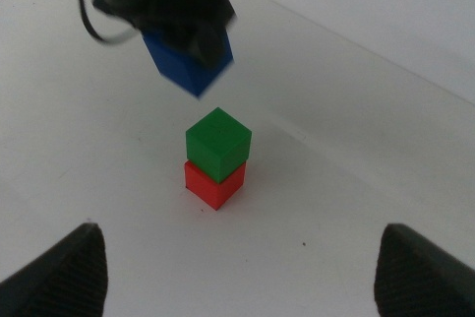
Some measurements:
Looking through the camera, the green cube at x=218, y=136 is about 0.455 m away.
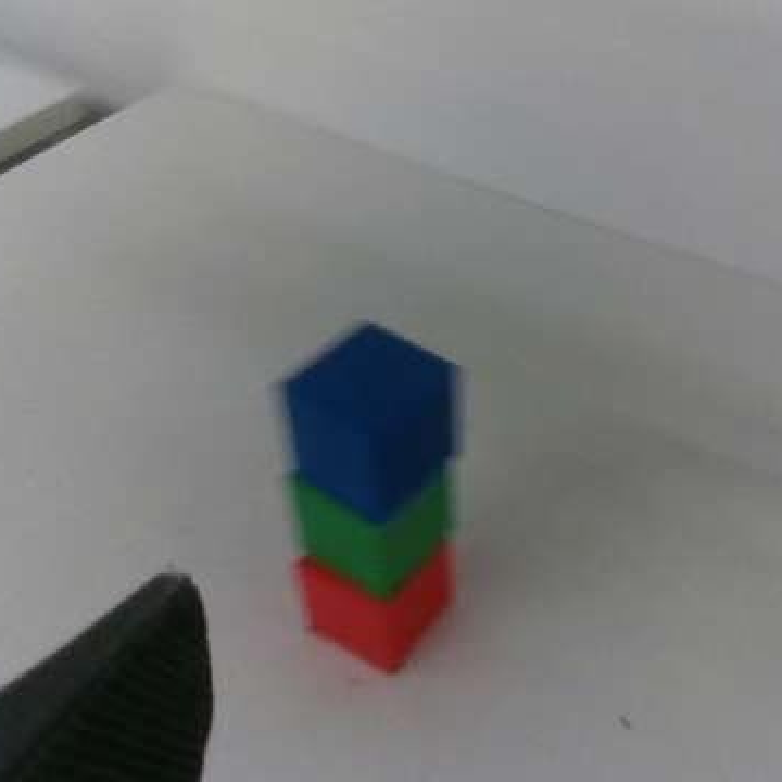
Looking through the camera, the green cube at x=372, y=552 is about 0.395 m away.
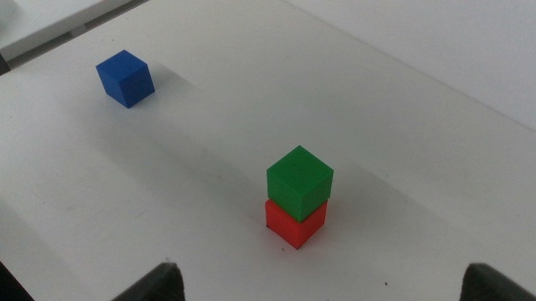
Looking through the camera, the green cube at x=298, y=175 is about 0.454 m away.
